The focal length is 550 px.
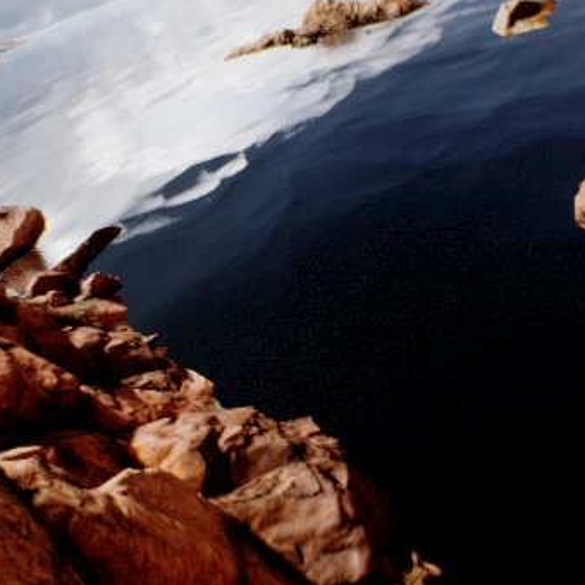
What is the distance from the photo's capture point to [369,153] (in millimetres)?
21018

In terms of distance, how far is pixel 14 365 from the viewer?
782 centimetres

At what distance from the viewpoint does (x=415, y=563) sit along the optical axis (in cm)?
825

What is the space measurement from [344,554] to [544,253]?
28.2ft

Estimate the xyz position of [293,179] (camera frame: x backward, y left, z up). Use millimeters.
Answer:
(-21233, 33, 4425)

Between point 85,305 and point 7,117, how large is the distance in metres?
57.1

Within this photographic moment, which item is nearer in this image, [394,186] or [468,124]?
[394,186]

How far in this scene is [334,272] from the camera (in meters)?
15.1

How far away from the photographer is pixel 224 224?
1982 centimetres

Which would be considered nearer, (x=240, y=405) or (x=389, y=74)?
(x=240, y=405)

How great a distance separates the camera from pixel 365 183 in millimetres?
19027

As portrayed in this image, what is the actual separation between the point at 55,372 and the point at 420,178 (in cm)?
1302

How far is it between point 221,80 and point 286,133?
18.1m

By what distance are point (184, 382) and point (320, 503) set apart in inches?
213

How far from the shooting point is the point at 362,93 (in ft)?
90.2

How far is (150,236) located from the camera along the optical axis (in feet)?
68.8

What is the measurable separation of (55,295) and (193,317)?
4.62 metres

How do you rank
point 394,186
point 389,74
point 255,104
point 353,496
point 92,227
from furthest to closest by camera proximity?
point 255,104
point 389,74
point 92,227
point 394,186
point 353,496

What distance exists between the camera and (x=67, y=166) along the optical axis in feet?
112

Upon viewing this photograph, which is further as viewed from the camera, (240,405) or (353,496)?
(240,405)

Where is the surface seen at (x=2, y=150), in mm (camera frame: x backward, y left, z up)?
(-45950, 25238, 12382)

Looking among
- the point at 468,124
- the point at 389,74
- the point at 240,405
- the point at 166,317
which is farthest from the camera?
the point at 389,74

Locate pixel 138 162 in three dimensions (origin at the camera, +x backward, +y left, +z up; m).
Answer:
(-29.80, 8.61, 7.26)
